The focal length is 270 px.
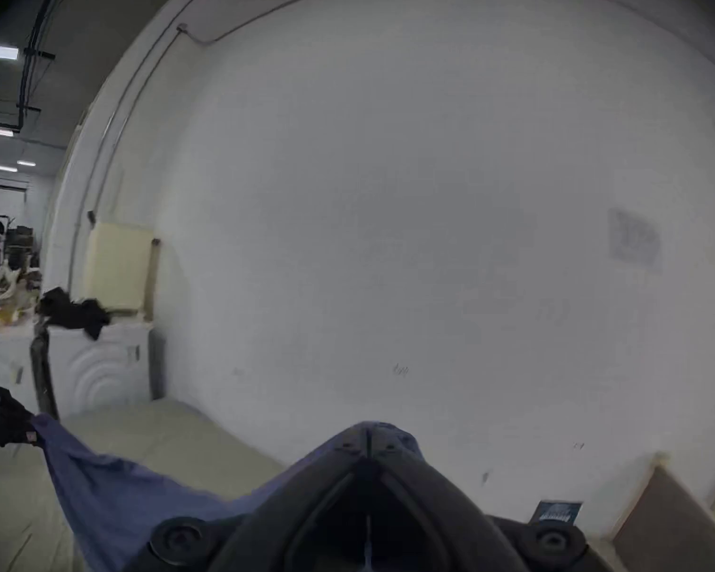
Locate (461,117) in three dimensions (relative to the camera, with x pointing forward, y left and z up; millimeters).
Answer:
(767, -342, 587)

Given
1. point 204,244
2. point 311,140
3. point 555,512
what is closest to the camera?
point 555,512

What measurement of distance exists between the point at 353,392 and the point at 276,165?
93.0cm

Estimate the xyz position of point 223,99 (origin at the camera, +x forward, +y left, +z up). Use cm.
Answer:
(127.0, 82.3, 115.6)

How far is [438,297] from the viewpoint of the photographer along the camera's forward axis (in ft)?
2.436

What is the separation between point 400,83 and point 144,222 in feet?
5.758

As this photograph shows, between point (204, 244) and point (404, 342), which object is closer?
point (404, 342)

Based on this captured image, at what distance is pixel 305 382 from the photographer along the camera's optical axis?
867mm

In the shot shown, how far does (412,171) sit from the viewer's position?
811mm

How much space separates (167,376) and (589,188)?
6.652ft

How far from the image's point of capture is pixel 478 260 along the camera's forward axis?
712 mm

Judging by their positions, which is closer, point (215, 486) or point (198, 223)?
point (215, 486)

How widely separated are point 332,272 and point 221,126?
114.6 cm

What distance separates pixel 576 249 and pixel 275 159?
3.750 feet

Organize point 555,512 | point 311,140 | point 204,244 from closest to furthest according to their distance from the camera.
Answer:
1. point 555,512
2. point 311,140
3. point 204,244

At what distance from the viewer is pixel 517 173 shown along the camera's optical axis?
27.06 inches

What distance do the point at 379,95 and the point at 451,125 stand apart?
0.328 metres

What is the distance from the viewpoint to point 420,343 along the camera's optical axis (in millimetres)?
746

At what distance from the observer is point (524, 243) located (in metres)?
0.666

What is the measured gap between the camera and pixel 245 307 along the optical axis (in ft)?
3.288

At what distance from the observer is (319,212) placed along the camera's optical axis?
0.919m

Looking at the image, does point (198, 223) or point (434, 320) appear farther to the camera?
point (198, 223)

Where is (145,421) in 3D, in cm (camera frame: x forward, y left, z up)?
(80.7, 91.4, -53.5)
